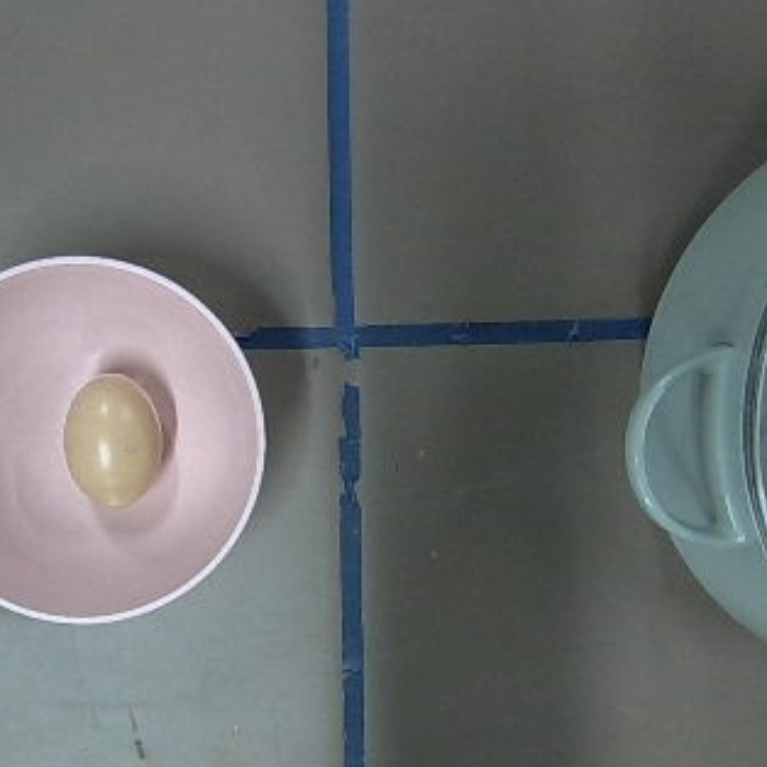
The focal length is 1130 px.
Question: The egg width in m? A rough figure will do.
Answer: 0.04 metres wide.

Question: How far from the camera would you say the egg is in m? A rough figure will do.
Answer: Close to 0.48 metres.

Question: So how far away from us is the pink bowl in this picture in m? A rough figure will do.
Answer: Approximately 0.50 metres.

